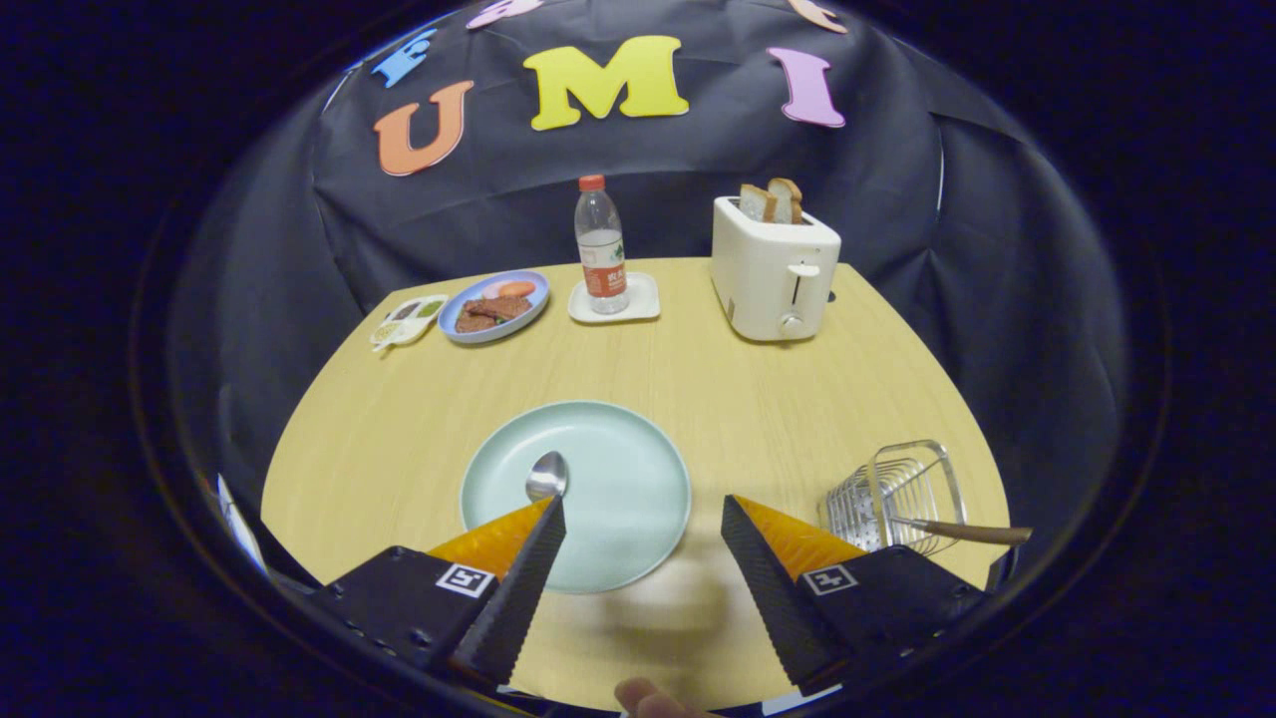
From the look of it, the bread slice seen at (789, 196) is thirty-three centimetres from the camera.
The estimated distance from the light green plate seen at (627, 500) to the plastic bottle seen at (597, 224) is thirty-five centimetres.
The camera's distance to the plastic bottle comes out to thirty-six centimetres.
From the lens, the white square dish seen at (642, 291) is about fifty-one centimetres away.
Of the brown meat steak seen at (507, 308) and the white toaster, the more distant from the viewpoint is the brown meat steak.
